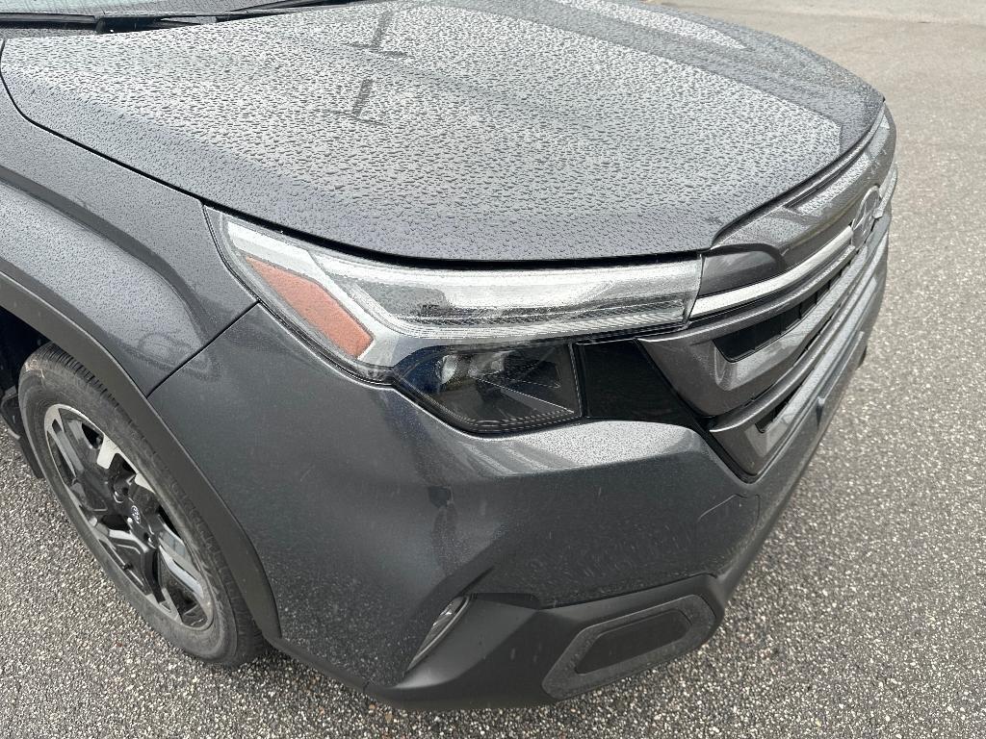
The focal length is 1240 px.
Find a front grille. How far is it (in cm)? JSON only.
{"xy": [786, 320], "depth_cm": 179.6}
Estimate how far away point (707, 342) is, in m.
1.65
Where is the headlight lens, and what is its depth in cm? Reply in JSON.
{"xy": [457, 319], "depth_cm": 156.7}
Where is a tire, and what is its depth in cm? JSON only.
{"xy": [131, 512], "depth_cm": 205.9}
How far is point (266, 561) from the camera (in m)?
1.73
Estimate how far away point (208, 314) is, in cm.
164.0
